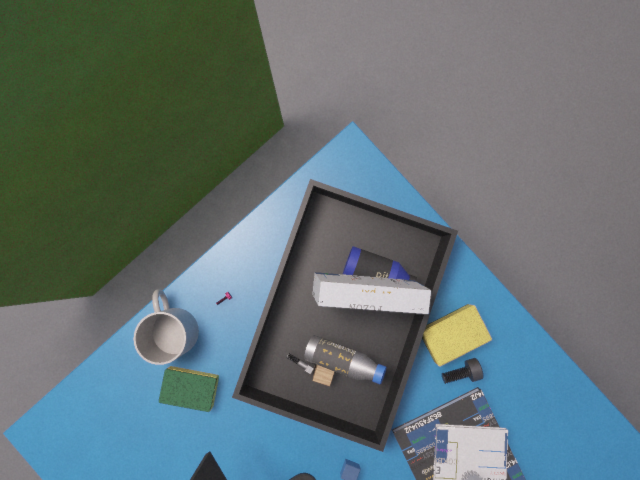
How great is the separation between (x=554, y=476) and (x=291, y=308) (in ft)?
1.793

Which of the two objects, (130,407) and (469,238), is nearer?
(130,407)

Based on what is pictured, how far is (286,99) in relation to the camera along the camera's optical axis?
1.765 meters

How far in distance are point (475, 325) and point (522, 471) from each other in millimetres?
276

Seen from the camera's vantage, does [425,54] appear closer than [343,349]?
No

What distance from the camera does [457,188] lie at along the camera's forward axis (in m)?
1.749

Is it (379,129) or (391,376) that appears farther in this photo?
(379,129)

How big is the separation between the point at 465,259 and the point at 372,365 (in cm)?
25.8

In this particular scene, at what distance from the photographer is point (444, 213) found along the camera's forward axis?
5.723ft

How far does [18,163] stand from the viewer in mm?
812

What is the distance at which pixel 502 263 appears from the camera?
68.33 inches

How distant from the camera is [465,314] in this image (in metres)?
0.890

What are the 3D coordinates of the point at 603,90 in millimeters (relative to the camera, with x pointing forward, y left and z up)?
(1769, -962, 507)

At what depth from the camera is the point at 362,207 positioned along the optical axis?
36.11 inches

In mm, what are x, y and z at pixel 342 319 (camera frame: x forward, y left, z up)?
(924, -40, -141)

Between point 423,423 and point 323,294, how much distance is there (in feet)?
1.051

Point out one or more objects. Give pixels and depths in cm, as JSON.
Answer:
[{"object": "cube", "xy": [323, 375], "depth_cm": 88.8}, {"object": "box", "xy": [370, 293], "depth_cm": 77.6}]

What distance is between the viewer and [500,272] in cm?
173.4
